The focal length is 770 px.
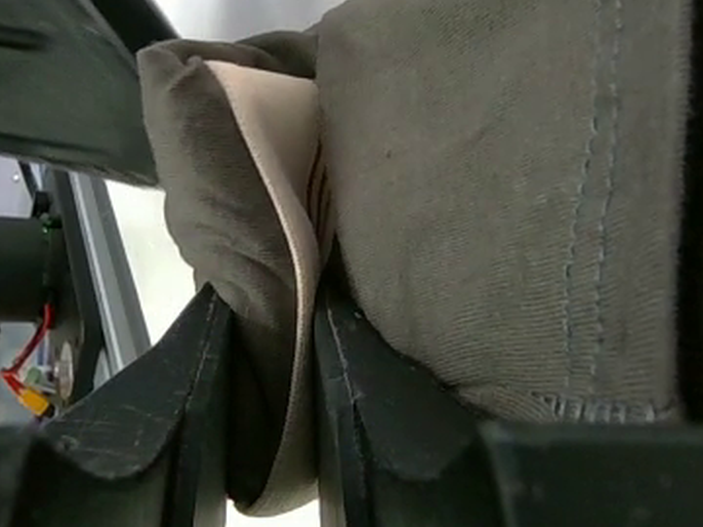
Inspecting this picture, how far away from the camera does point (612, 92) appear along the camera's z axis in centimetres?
8.2

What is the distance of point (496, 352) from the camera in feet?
0.324

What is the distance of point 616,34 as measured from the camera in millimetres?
80

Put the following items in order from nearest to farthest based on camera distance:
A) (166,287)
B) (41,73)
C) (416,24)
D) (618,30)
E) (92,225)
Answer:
(618,30)
(416,24)
(41,73)
(166,287)
(92,225)

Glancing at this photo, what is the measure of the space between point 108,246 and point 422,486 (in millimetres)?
325

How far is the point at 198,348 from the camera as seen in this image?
10.6cm

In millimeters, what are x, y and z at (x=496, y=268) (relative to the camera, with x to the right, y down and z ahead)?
(18, 0, 97)

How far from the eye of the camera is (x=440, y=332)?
0.108m

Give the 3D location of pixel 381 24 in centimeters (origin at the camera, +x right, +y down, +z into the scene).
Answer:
(0.5, -4.1, 12.9)

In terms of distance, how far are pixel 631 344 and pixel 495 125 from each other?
0.034 metres

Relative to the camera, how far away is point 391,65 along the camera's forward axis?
12.5 cm

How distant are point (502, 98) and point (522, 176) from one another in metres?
0.012

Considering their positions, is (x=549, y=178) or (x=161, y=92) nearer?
(x=549, y=178)

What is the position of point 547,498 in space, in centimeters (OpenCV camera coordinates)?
(0.8, 1.0, 3.3)

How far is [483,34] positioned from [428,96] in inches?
0.55

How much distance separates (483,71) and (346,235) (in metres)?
0.038

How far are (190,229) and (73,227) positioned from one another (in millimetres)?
301

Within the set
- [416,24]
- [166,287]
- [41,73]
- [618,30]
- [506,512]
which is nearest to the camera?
[506,512]

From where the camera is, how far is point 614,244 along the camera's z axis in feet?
0.270

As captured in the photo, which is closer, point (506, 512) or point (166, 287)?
point (506, 512)

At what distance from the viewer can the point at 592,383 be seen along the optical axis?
0.285 feet

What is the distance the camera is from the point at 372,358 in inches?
4.14

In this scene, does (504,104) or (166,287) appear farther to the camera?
(166,287)
